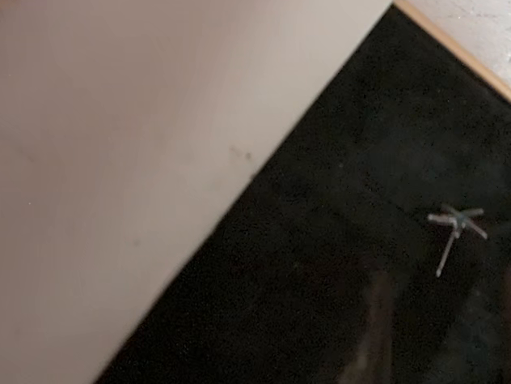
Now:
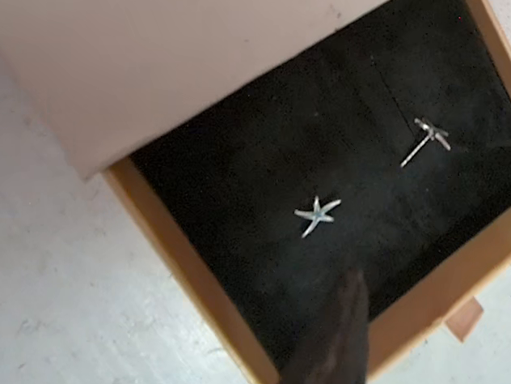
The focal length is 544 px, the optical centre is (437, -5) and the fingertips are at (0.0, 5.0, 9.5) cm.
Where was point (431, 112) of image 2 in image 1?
[447, 196]
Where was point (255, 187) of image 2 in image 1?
[254, 382]
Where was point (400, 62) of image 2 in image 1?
[380, 155]
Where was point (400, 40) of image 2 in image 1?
[368, 129]
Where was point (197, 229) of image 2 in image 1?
out of view
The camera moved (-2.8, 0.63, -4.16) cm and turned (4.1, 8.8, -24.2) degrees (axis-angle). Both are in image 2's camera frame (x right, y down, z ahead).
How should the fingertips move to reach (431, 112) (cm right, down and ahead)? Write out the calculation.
Match in image 1: (447, 196)
Lens distortion: small
Corrected for the turn = (447, 196) rotated by (-4.1, -8.8, 24.2) degrees = (268, 213)
Shift in x = 268 - 431 = -163 px
Pixels from centre = 268 - 437 = -169 px
Depth = (focal length · move right - pixels from centre · move ahead) / shift = (544 · (-2.8) - (-169) · (-4.16)) / (-163) = (-1523.2 - 703.04) / (-163) = -2226.24 / (-163) = 13.7 cm
Right of the camera ≈ -0.2 cm
Down from the camera ≈ 2.7 cm
Offset = (right, down, depth) - fingertips = (-0.2, 2.7, 13.7) - (0.0, 5.0, 9.5) = (-0.2, -2.3, 4.2) cm
Between the fingers? no
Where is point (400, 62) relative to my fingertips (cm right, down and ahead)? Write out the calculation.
Match in image 1: (380, 155)
Lens distortion: small
Corrected for the turn = (380, 155) rotated by (-4.1, -8.8, 24.2) degrees = (220, 146)
Shift in x = 220 - 400 = -180 px
Pixels from centre = 220 - 437 = -217 px
Depth = (focal length · move right - pixels from centre · move ahead) / shift = (544 · (-2.8) - (-217) · (-4.16)) / (-180) = (-1523.2 - 902.72) / (-180) = -2425.92 / (-180) = 13.5 cm
Right of the camera = (x - centre x) · depth / focal length = (400 - 437) · 13.5 / 544 = -0.9 cm
Down from the camera = (y - centre y) · depth / focal length = (62 - (-5)) · 13.5 / 544 = 1.7 cm
Offset = (right, down, depth) - fingertips = (-0.9, 1.7, 13.5) - (0.0, 5.0, 9.5) = (-0.9, -3.3, 4.0) cm
Between the fingers? no
